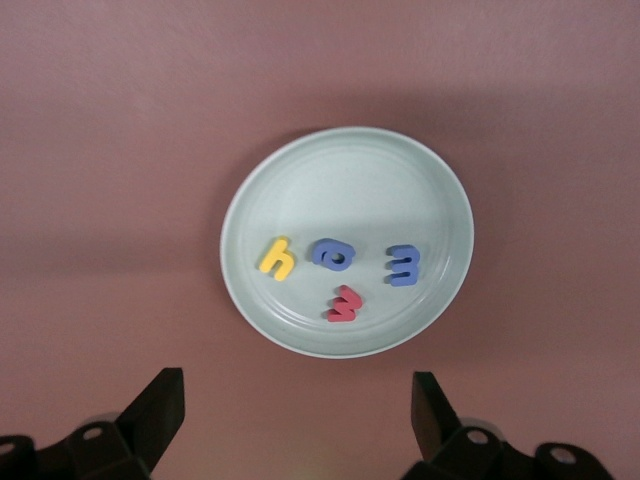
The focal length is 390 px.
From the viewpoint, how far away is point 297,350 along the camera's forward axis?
0.335 meters

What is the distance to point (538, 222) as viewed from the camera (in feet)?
1.115

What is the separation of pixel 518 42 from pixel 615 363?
1.181 ft

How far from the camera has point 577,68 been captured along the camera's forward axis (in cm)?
28.9

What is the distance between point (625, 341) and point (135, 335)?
0.495 m

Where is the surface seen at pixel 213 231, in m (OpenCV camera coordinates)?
(-0.089, -0.010, 0.314)

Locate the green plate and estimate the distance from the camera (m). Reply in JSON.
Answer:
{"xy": [299, 171], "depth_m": 0.295}

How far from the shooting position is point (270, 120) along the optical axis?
0.283 m

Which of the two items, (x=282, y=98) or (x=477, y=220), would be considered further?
(x=477, y=220)

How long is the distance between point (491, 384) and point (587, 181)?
0.745 feet

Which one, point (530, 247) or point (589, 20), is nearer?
point (589, 20)

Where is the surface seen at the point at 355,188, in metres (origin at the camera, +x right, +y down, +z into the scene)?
(0.025, -0.044, 0.306)

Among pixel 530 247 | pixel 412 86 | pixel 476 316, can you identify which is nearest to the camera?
pixel 412 86

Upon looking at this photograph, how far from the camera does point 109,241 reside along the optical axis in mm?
308

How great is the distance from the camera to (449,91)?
28.7 centimetres

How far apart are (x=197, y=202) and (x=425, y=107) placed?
189 millimetres

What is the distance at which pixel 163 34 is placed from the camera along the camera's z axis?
10.00 inches

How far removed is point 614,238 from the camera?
1.163 feet
